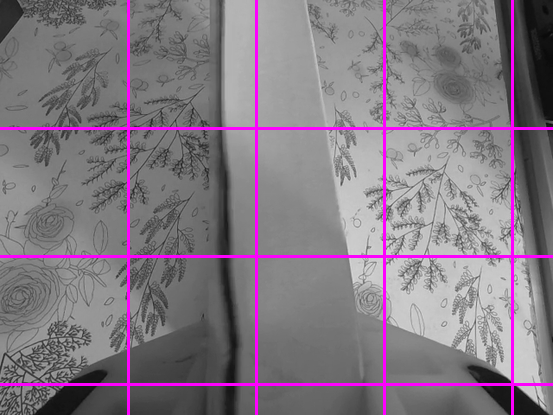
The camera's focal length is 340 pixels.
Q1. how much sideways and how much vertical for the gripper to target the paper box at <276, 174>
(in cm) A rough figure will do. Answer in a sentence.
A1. For a straight-on approach to the paper box at <276, 174>, shift the end effector 0 centimeters to the left and 5 centimeters up.

